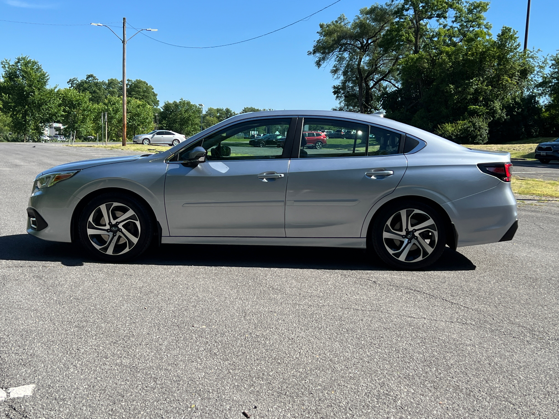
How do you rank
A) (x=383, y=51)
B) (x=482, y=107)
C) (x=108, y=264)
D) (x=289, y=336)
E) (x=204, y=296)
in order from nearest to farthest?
(x=289, y=336) → (x=204, y=296) → (x=108, y=264) → (x=482, y=107) → (x=383, y=51)

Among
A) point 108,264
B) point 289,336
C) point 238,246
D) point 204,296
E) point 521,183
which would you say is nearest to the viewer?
point 289,336

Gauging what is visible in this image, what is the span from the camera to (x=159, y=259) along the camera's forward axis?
541cm

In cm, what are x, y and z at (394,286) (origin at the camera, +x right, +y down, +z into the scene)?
(105, 70, 456)

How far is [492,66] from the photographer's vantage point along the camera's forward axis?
42.3m

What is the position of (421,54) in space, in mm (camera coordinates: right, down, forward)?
(13194, -14428, 46469)

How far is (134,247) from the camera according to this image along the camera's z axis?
514cm

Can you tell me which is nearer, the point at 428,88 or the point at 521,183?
the point at 521,183

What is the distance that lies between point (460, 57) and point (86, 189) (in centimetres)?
4438

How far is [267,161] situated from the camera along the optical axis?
16.6ft

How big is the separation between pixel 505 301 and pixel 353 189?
169 centimetres

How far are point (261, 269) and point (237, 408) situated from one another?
2.64 metres

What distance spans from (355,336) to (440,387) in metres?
0.77

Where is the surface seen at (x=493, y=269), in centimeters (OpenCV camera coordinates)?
(225, 63, 525)

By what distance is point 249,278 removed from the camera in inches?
188

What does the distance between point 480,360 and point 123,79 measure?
3555 cm

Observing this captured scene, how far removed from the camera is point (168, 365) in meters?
2.94

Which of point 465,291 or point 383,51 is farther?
point 383,51

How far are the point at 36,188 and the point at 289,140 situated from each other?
2737 millimetres

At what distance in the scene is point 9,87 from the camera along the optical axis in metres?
62.8

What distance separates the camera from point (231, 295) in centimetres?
422

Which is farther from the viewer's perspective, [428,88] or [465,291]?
[428,88]

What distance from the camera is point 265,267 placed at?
5148 millimetres
